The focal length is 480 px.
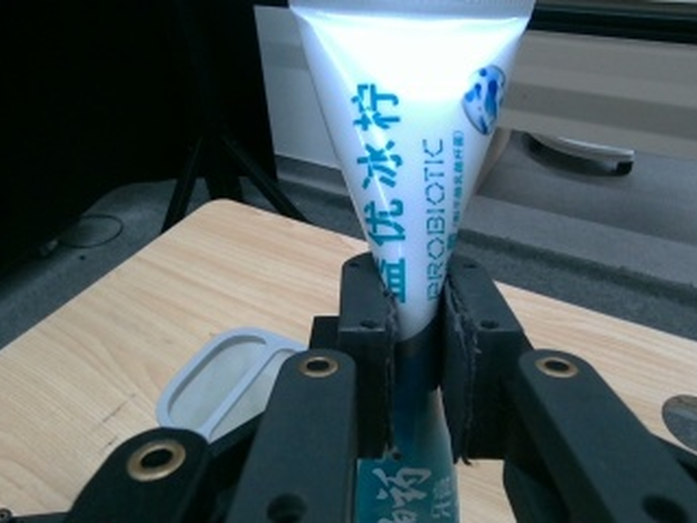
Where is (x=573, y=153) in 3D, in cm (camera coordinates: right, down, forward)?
(82.3, -39.3, 168.9)

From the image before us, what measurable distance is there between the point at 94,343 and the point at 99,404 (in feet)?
0.235

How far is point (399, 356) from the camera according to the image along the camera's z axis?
9.2cm

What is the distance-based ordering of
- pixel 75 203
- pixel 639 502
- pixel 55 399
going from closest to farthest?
pixel 639 502 → pixel 55 399 → pixel 75 203

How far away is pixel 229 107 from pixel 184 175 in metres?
0.259

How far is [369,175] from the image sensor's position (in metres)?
0.080

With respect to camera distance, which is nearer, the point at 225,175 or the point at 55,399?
the point at 55,399

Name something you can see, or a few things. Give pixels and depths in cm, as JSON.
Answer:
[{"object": "small round metal disc", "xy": [693, 419], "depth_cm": 35.2}]

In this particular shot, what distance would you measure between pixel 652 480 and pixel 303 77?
1545mm

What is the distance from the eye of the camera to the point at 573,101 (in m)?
1.201

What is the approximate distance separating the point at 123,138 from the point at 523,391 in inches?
66.00

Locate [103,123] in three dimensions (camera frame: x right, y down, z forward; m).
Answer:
(-0.736, -0.417, 1.448)

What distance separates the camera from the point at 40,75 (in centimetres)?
126.2

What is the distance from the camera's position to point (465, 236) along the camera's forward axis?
1.469 metres

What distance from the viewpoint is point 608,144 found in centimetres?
121.8

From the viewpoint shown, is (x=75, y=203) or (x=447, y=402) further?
(x=75, y=203)

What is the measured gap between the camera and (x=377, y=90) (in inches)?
2.93

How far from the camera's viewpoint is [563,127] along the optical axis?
1.254 metres
